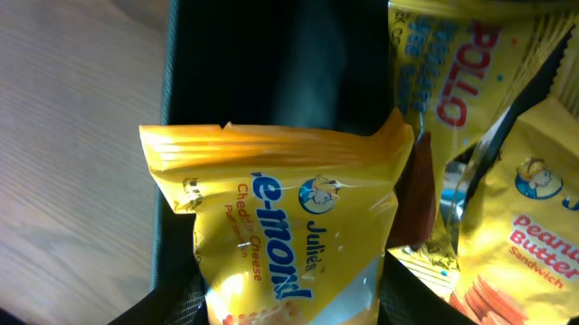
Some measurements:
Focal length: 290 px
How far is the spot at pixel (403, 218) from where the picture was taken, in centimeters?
9.8 cm
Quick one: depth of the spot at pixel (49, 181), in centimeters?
22.3 cm
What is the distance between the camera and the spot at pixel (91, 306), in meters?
0.274 m
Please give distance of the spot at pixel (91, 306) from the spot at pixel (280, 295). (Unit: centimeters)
29.2 cm
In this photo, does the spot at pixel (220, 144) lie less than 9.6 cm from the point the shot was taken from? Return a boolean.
true
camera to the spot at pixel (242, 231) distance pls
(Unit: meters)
0.069 m
